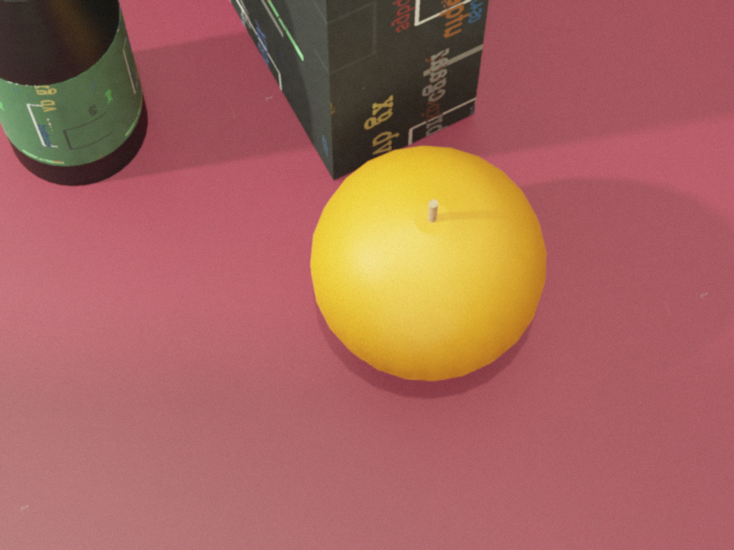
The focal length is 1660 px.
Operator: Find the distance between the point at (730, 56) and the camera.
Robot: 0.553 m.
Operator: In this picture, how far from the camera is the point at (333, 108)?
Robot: 0.490 m.
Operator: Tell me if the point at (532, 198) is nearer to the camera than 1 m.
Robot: Yes.
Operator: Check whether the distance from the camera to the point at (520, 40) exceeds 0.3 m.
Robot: Yes.
